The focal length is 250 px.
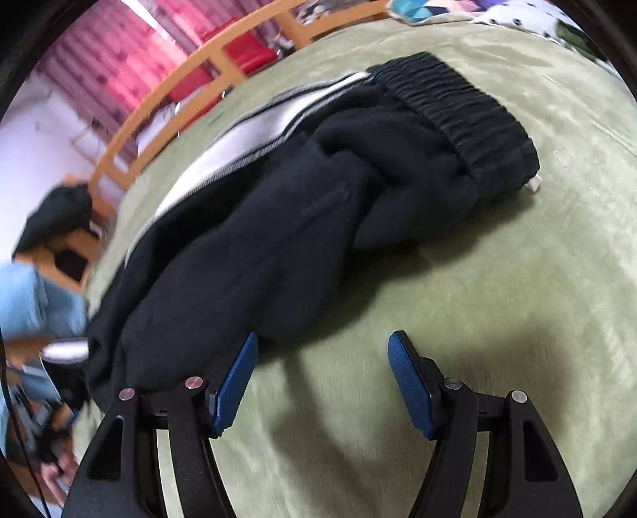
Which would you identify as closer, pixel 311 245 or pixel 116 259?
pixel 311 245

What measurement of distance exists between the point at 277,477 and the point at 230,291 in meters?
0.111

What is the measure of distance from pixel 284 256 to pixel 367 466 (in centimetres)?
11.1

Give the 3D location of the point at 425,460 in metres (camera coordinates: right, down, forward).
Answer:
(0.047, 0.086, 0.081)

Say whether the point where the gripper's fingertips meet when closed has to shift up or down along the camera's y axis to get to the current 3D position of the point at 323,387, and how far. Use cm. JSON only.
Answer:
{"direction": "down", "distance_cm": 2.4}

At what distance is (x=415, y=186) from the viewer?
0.101 meters

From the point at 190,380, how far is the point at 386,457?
0.306 feet

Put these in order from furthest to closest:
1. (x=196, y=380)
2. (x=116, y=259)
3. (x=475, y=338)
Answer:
1. (x=116, y=259)
2. (x=475, y=338)
3. (x=196, y=380)

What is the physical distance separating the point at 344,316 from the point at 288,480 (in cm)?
10.4

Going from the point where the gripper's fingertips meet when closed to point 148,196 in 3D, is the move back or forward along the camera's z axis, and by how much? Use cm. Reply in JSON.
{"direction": "forward", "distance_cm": 43.8}

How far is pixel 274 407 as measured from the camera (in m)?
0.127

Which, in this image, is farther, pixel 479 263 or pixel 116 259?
pixel 116 259

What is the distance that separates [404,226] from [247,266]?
76 mm

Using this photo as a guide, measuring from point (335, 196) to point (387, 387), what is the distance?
93 mm

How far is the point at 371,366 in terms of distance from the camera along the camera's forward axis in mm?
114

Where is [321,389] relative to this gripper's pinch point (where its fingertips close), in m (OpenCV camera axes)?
(-0.002, 0.025, -0.010)

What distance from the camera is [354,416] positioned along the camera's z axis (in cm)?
10.5

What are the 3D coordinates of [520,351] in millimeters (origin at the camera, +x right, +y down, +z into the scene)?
(92, 37, 82)

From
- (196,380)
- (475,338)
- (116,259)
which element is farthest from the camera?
(116,259)

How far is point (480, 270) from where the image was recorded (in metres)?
0.107

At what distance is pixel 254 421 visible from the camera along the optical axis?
0.127m

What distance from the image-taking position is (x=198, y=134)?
0.582 metres

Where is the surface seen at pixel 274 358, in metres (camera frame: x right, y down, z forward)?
(-0.030, 0.053, 0.142)

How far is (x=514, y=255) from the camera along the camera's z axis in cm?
9.9

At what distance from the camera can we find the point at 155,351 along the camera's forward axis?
0.399 ft

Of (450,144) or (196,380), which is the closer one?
(196,380)

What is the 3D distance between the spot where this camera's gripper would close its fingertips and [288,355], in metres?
0.027
